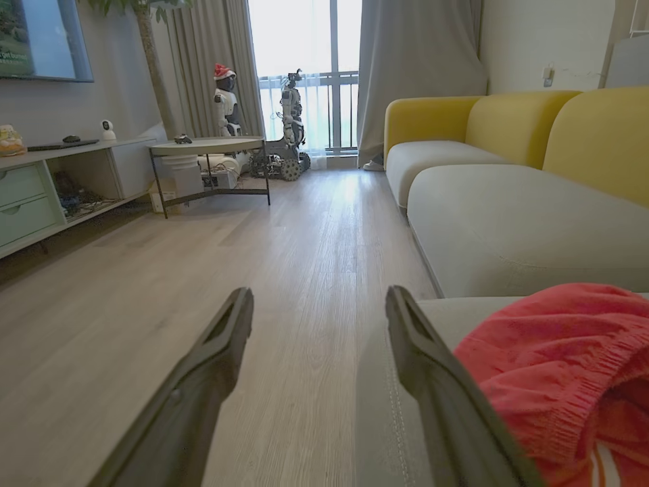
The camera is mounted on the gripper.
**Distance from the spot at (522, 153) to the spot at (311, 53)?
(a) 1654 millimeters
(b) 1037 millimeters
(c) 2640 millimeters**
(c)

**Find the distance between the spot at (589, 177) and the camera.
(a) 805 millimeters
(b) 1183 millimeters**
(b)

**Looking at this photo, what's the depth of the spot at (607, 122)?
(a) 1113 millimeters
(b) 705 millimeters
(c) 1759 millimeters**
(a)

